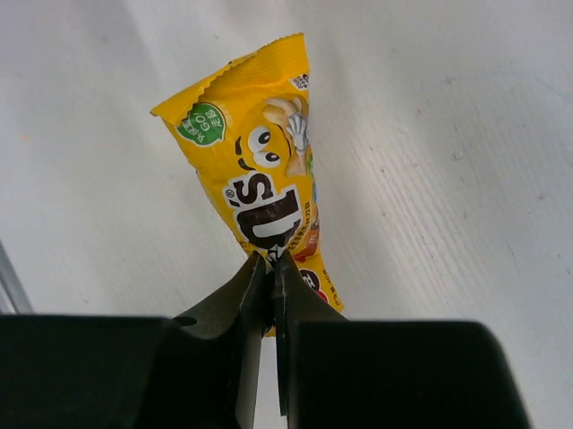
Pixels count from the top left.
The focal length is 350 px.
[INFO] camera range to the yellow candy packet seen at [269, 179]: 119 mm.
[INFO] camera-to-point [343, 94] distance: 193 mm.
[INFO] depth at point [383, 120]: 190 mm.
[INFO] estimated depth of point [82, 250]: 228 mm.
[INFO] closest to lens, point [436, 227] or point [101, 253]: Point [436, 227].
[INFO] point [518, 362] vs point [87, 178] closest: Point [518, 362].
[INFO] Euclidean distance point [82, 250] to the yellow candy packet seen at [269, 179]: 171 mm.
